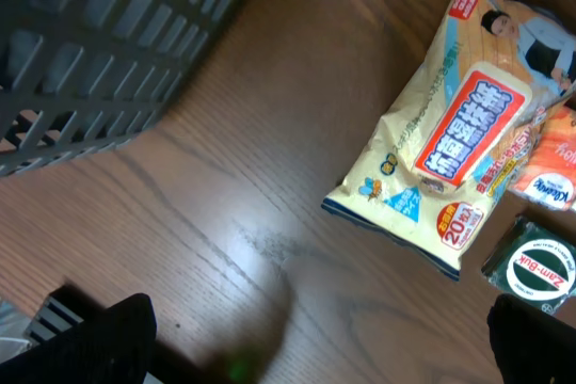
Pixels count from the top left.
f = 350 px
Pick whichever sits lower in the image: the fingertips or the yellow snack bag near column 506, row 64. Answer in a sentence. The fingertips are lower in the image.
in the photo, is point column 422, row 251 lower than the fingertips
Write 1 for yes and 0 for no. 0.
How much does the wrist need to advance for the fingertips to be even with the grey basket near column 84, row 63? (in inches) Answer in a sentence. In the gripper's forward direction, the gap from the tips to the grey basket near column 84, row 63 measures 4.2 inches.
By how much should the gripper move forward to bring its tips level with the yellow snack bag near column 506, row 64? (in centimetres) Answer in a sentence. Along the gripper's pointing direction, the yellow snack bag near column 506, row 64 lies ahead of the fingertips by 18.4 centimetres.
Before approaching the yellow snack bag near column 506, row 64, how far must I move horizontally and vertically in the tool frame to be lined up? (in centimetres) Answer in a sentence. To line the gripper up with the yellow snack bag near column 506, row 64 in its own frame, it should move 13.1 centimetres right and 4.7 centimetres up.
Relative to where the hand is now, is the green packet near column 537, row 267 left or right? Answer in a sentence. In the photo, the green packet near column 537, row 267 is found to the right of the gripper.
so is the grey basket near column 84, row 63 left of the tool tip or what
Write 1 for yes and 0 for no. 1
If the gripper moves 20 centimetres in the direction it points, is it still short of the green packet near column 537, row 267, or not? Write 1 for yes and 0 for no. 0
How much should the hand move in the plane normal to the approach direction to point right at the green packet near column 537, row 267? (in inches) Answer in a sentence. To line the gripper up with the green packet near column 537, row 267 in its own frame, it should move 7.2 inches right and 4.4 inches down.
